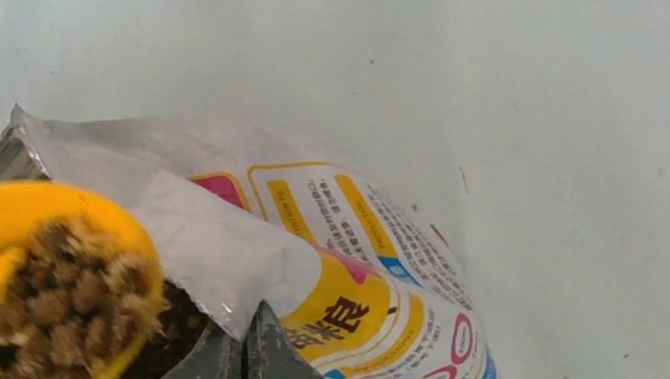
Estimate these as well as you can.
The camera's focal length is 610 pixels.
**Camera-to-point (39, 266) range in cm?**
12.6 centimetres

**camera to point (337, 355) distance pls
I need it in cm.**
17.2 centimetres

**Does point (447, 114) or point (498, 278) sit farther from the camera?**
point (447, 114)

